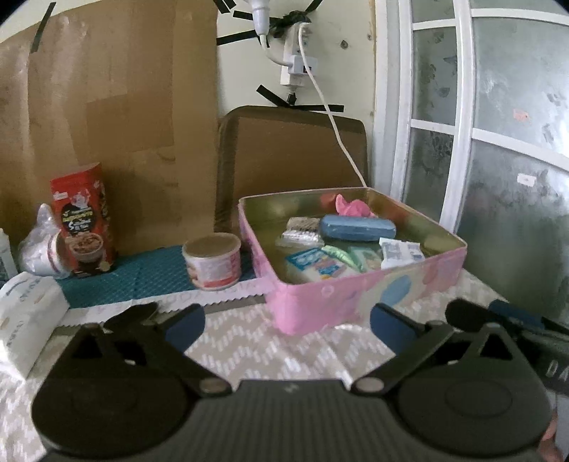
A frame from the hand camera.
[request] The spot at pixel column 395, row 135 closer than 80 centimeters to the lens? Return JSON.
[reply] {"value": true}
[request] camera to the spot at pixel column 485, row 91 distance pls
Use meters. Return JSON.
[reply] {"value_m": 0.341}
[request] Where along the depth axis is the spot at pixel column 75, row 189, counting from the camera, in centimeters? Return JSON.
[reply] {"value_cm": 30.7}
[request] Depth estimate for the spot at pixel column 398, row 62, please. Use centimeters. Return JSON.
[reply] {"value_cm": 51.9}
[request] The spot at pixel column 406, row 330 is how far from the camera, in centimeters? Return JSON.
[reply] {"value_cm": 9.7}
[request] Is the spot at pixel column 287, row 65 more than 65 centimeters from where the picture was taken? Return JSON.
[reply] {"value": false}
